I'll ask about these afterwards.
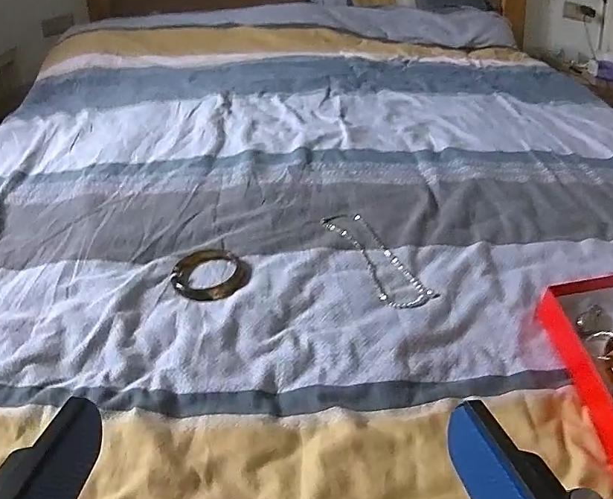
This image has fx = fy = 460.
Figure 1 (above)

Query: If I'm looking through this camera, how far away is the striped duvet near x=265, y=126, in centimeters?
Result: 79.9 cm.
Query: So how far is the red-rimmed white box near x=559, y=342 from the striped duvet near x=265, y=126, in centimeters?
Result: 60.6 cm.
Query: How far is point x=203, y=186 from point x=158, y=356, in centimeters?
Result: 30.5 cm.
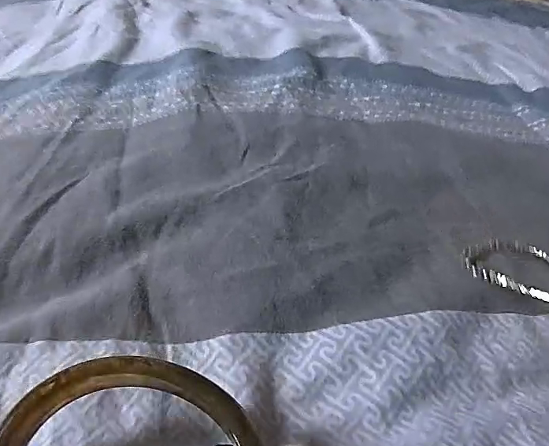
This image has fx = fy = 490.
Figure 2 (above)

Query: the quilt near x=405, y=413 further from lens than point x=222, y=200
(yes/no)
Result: No.
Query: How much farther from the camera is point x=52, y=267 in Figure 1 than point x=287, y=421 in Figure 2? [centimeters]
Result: 34.8 cm.
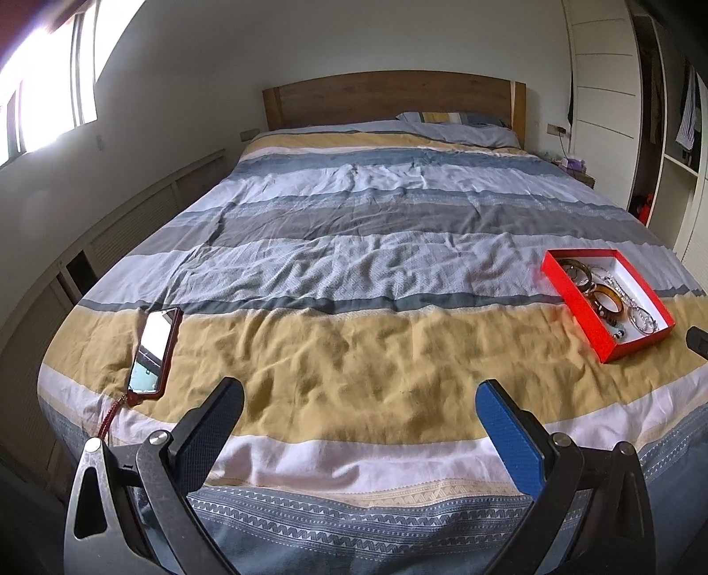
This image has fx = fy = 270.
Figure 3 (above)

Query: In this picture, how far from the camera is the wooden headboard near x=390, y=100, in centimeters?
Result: 144.7 cm.
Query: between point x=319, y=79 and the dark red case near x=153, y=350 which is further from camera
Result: Point x=319, y=79.
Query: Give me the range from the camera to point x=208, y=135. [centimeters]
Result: 154.0 cm.
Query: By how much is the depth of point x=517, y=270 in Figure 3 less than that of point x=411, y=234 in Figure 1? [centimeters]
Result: 14.1 cm.
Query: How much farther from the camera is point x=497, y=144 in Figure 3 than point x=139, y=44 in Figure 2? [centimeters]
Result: 89.2 cm.
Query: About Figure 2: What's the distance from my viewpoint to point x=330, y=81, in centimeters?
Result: 33.5 cm.
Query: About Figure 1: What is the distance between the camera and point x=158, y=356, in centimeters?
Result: 38.1 cm.
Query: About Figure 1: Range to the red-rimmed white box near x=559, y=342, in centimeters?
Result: 37.1 cm.
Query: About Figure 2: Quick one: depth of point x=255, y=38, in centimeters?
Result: 40.5 cm.
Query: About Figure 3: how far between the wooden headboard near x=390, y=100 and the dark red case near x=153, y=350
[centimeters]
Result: 188.0 cm.
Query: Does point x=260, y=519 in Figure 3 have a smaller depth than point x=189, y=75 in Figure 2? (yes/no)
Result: Yes.
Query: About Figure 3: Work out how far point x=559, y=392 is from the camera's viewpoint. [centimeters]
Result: 21.6 cm.
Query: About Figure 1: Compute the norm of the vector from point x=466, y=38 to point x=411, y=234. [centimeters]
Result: 125.1 cm.
